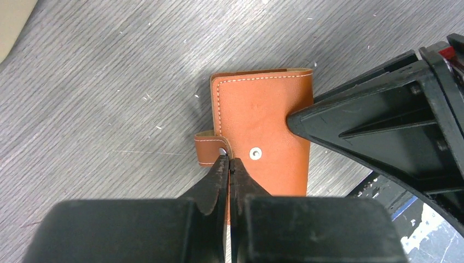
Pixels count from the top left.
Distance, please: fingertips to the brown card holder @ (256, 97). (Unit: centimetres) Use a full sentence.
Measured from the fingertips, the brown card holder @ (256, 97) is 4.4 centimetres away.

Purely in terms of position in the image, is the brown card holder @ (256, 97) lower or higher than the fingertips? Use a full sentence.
In the image, the brown card holder @ (256, 97) appears higher than the fingertips.

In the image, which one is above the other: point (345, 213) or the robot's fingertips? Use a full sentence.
The robot's fingertips appear above point (345, 213) in the image.

